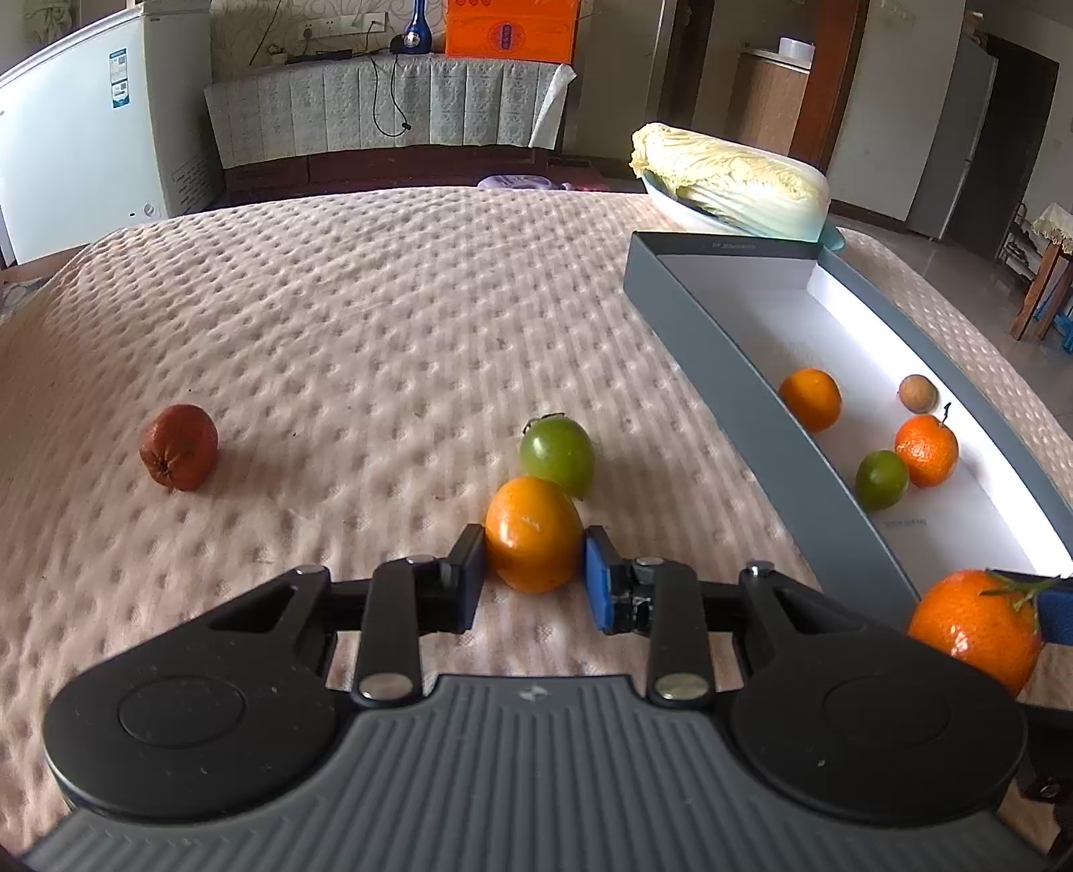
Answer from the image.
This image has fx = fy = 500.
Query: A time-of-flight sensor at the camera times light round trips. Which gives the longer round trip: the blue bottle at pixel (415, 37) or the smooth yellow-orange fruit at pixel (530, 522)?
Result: the blue bottle
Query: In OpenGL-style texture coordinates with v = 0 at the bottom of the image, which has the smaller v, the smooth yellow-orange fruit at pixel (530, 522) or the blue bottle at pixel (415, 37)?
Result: the smooth yellow-orange fruit
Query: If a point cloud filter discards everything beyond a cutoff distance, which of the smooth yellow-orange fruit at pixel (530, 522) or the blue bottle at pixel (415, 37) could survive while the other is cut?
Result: the smooth yellow-orange fruit
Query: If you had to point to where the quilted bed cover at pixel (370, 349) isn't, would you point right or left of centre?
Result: right
